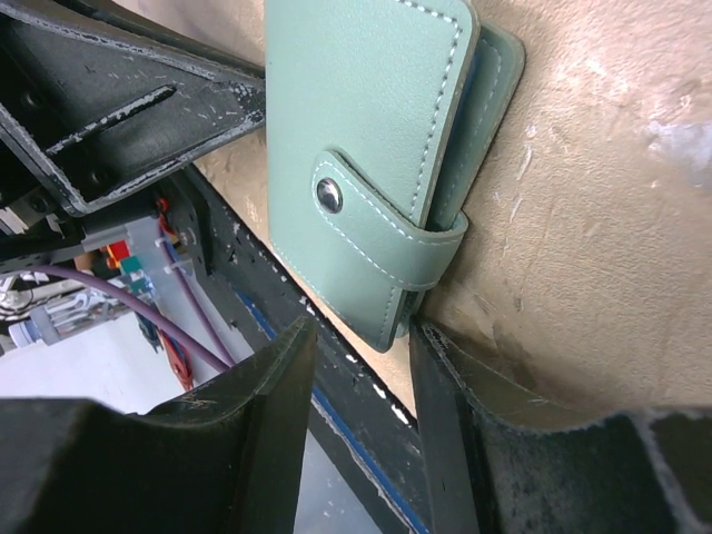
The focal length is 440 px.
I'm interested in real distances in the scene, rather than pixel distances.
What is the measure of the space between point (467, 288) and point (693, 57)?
7.3cm

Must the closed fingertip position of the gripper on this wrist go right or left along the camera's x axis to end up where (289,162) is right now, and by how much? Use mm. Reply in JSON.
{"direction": "left", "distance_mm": 22}

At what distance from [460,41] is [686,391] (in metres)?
0.080

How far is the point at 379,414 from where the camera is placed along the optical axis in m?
0.200

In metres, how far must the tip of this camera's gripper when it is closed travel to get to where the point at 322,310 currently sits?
0.067

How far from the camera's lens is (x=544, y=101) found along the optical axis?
8.5 cm

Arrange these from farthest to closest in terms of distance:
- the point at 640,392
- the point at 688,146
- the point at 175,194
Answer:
the point at 175,194 → the point at 640,392 → the point at 688,146

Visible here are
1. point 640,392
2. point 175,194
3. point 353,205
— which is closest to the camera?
point 640,392

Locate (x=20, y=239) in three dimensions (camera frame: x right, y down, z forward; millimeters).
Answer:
(-213, -21, 267)

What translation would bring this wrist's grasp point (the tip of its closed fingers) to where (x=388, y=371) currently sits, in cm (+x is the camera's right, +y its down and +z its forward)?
(1.1, 2.3, 3.3)

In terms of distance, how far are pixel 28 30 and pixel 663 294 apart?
0.191 metres

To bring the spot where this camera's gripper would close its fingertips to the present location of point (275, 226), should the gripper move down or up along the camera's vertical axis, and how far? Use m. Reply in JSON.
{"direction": "up", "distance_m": 0.036}

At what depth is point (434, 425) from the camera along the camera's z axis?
9.7cm

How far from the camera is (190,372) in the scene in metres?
0.659

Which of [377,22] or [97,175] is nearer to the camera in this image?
[377,22]

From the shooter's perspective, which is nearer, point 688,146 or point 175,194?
point 688,146

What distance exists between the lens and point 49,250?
11.07 inches

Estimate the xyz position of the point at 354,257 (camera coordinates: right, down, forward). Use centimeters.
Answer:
(-0.3, -0.5, 12.8)

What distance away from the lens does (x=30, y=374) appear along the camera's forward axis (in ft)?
7.893

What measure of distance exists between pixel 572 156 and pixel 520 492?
0.063m

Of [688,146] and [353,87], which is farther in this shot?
[353,87]

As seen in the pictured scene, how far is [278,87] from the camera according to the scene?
0.124 meters

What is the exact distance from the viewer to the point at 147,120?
0.505ft

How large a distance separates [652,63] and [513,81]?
0.078ft

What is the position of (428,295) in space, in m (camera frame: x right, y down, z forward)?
(0.020, 0.007, 0.140)

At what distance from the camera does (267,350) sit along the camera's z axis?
4.31 inches

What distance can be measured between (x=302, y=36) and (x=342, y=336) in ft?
0.434
